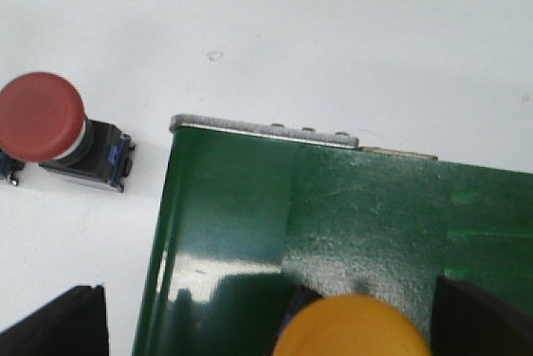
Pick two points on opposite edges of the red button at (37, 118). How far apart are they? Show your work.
Physical span ≈ 3.7 cm
Opposite edges: (37, 72), (37, 160)
Span in pixels = 160 - 72 = 88 px
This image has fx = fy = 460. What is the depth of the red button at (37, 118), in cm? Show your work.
Distance = focal length × physical span / span in pixels = 460 × 3.7 / 88 = 19.3 cm
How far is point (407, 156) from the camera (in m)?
0.19
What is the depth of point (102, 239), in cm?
25.8
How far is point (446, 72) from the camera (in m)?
0.27
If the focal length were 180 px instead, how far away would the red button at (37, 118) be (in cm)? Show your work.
Distance = focal length × physical span / span in pixels = 180 × 3.7 / 88 = 7.6 cm
